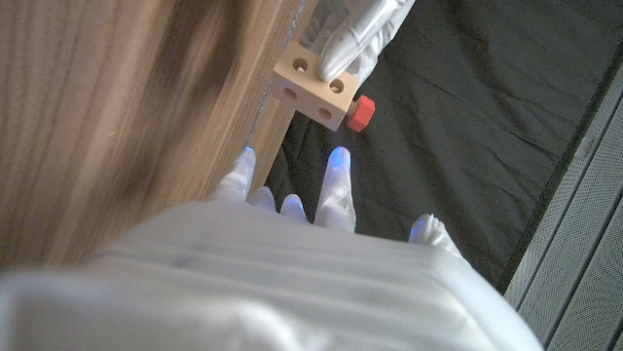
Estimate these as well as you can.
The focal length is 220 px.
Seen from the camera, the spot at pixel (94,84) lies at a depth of 14.7 centimeters.
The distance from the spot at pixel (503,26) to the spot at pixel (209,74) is 84.7 centimeters.
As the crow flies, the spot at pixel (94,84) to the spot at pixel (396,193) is 67.6 centimeters.
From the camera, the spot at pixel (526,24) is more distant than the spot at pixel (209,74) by 39.7 centimeters.
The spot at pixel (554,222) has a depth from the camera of 112.2 centimeters.
